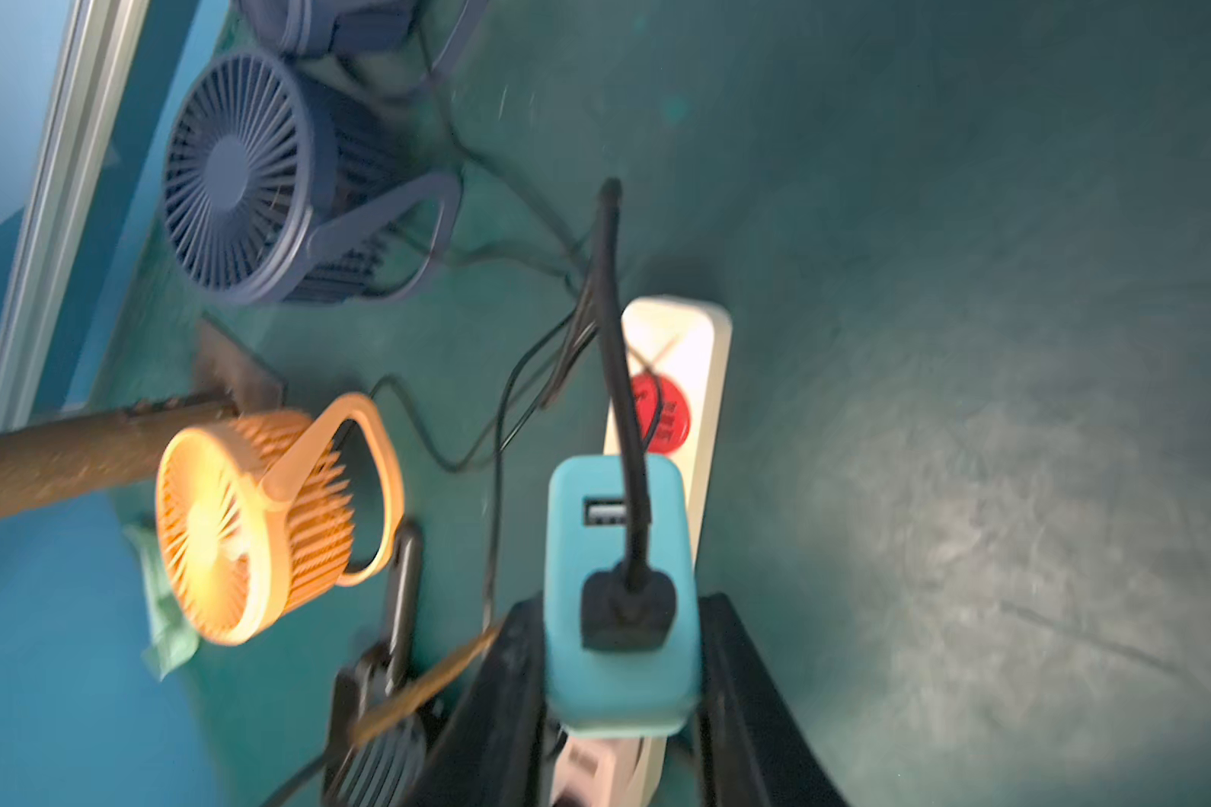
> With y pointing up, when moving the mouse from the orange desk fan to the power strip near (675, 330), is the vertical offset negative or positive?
Positive
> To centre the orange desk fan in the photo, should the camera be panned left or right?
Left
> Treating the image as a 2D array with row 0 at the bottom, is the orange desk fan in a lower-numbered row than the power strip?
Yes
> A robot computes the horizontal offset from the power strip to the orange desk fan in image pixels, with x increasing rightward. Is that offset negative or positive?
Negative
